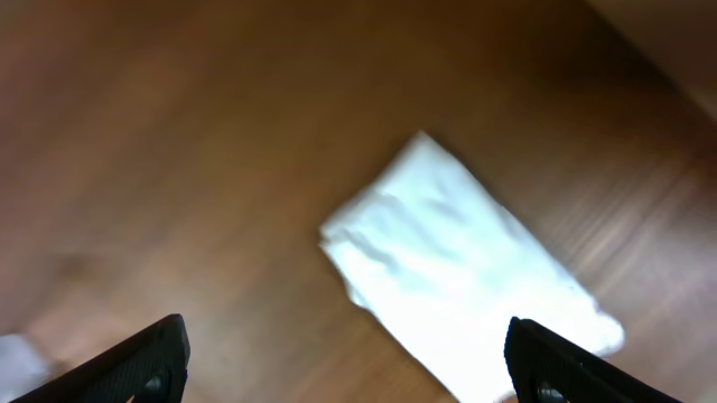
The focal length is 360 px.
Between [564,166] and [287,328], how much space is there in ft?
1.071

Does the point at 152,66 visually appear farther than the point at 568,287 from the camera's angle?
Yes

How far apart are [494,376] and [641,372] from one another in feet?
0.488

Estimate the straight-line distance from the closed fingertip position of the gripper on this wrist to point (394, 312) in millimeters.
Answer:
274

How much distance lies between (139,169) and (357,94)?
24.5cm

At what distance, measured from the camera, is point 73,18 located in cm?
38.9

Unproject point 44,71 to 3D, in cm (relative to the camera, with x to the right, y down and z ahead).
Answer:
(-33.8, -14.0, 39.1)

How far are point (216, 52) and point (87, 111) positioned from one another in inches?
6.11

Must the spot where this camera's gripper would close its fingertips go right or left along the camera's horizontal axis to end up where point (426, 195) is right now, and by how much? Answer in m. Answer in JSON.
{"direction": "right", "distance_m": 0.069}

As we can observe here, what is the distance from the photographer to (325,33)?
1.225 feet

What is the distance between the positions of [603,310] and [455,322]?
0.151 meters

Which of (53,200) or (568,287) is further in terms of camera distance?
(53,200)

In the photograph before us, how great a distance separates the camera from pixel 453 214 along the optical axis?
1.155ft

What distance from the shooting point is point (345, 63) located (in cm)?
37.2

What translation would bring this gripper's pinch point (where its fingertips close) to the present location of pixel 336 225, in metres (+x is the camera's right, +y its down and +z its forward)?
(-0.019, -0.009, 0.276)

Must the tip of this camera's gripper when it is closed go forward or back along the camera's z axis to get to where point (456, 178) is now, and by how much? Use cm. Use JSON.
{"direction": "forward", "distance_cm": 25.7}

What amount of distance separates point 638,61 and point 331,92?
307mm

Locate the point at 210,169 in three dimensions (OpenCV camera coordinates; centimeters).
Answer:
(-15.2, -3.2, 38.1)

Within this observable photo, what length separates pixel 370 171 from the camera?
0.371 m

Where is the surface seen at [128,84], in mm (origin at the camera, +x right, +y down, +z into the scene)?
(-243, -124, 386)

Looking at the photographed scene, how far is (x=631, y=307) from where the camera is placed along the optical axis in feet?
1.179

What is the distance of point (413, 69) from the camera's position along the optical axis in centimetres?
36.9

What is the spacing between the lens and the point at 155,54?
38.4 cm

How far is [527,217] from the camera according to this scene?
0.363 m
